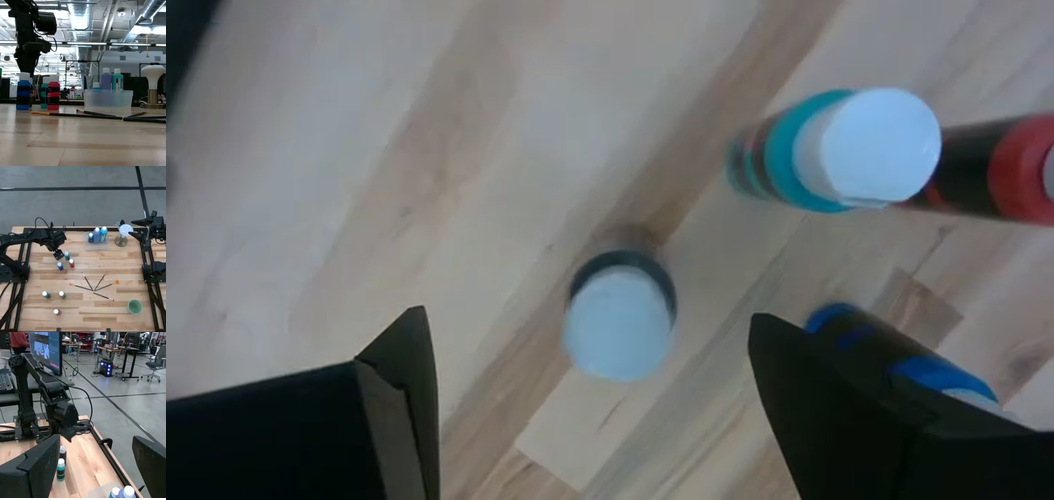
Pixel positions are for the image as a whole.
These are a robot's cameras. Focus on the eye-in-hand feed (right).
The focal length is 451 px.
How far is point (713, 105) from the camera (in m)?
0.194
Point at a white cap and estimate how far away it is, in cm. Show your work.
Pixel: (617, 320)
Endpoints: (613, 378), (624, 265)
Size in the image = √((624 − 613)² + (378 − 265)²) = 114 px
Real size ≈ 2.9 cm
Depth = focal length × real size ÷ size in the image = 451 × 2.9 ÷ 114 = 11.5 cm
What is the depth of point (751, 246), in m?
0.204
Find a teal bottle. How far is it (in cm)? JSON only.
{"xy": [848, 146], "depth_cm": 10.1}
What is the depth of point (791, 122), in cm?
12.4
